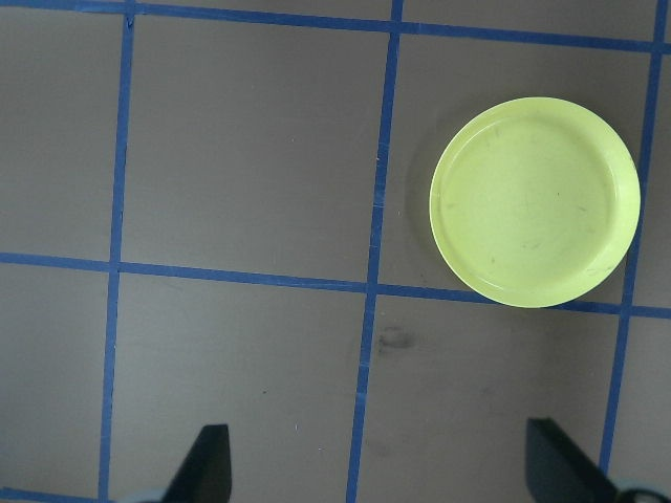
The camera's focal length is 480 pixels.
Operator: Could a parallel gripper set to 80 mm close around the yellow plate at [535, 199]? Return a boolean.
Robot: False
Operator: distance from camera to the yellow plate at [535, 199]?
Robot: About 442 mm from the camera.
